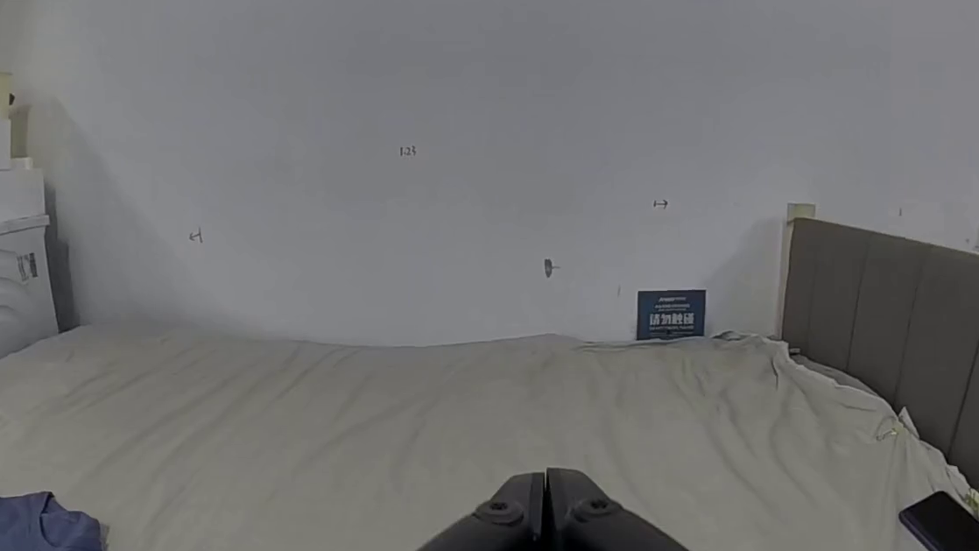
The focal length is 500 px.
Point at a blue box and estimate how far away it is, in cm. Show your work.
Location: (663, 312)
Endpoints: (637, 314), (704, 314)
Size in the image = 704 − 637 = 67 px
Actual size ≈ 17.6 cm
Distance from the camera = focal length × actual size ÷ size in the image = 500 × 17.6 ÷ 67 = 131.3 cm
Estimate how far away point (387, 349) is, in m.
1.12
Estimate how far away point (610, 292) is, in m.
1.22
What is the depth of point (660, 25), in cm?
112.0
